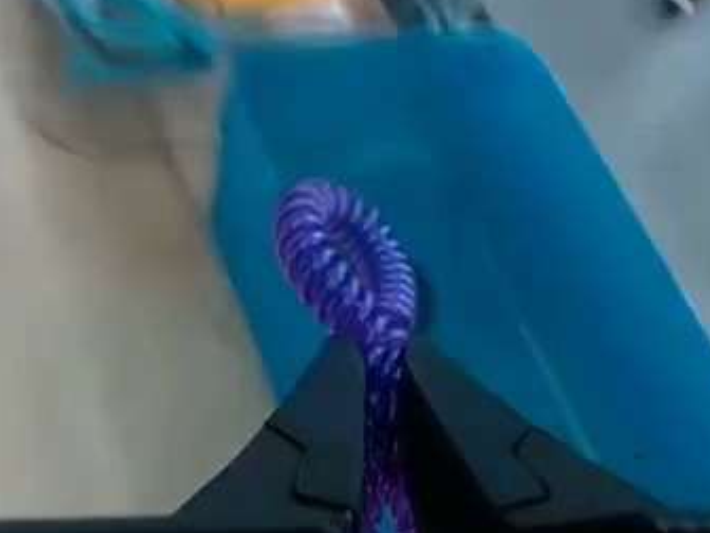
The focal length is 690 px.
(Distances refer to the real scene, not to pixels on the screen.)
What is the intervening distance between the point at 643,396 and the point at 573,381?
0.029m

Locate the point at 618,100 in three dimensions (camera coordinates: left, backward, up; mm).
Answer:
(-707, -1872, 447)

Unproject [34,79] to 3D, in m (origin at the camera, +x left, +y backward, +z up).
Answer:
(0.117, -0.245, 0.068)

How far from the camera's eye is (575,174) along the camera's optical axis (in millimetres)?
247

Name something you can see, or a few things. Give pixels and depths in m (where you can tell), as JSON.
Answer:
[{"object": "teal bin", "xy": [499, 286], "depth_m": 0.283}, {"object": "purple coil ring", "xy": [351, 276]}]

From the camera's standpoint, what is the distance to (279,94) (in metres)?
0.220

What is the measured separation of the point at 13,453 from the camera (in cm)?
19.0

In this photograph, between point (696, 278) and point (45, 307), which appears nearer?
point (45, 307)

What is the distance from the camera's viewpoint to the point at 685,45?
7.004 ft

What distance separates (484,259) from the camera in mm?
286

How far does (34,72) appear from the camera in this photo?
0.246 metres

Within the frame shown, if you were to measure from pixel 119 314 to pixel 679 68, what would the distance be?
2199mm

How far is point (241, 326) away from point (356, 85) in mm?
92

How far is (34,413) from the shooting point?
197mm

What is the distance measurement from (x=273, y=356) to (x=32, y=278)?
0.081 m

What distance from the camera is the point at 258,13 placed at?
21.2 cm
